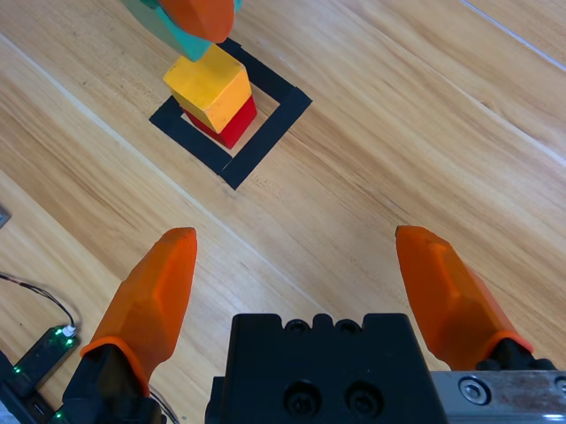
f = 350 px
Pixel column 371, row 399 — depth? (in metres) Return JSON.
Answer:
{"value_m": 0.067}
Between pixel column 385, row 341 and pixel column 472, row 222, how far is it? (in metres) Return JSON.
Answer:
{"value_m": 0.243}
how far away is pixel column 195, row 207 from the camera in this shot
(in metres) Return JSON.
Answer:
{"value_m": 0.292}
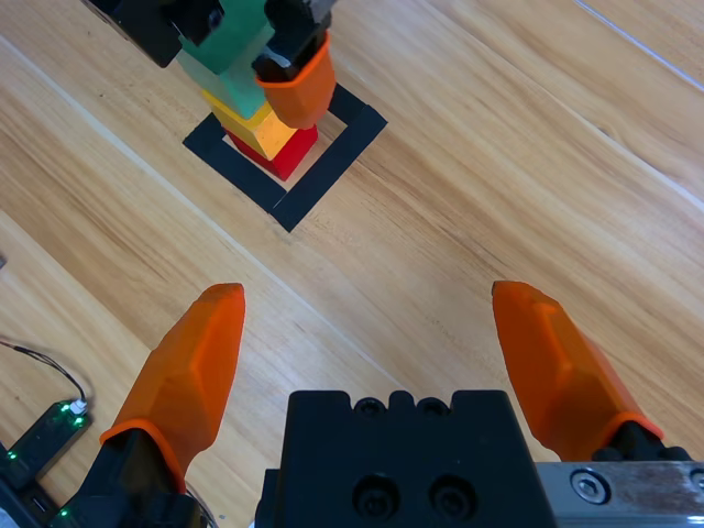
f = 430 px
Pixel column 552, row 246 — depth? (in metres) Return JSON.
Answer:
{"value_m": 0.281}
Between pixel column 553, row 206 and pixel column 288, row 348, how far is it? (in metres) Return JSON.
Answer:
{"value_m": 0.198}
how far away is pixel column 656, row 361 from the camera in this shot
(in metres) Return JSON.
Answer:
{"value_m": 0.270}
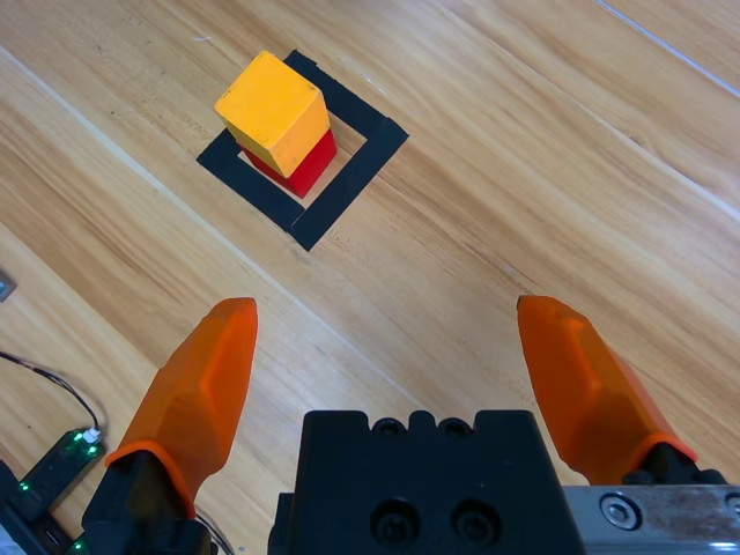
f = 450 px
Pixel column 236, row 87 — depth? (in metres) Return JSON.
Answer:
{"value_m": 0.224}
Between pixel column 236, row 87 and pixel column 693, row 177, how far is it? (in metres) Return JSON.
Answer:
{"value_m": 0.280}
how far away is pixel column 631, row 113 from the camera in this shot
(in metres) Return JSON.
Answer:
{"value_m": 0.293}
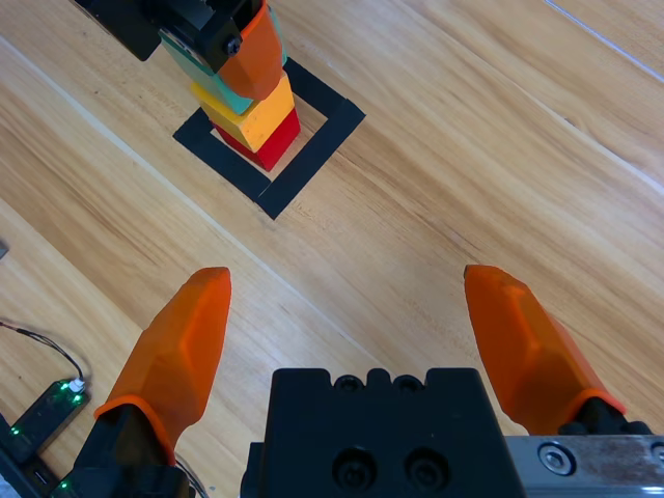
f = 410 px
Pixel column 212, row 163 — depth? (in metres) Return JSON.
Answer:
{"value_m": 0.298}
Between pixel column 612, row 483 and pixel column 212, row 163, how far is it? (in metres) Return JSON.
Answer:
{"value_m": 0.287}
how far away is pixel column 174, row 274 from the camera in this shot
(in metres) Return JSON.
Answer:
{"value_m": 0.289}
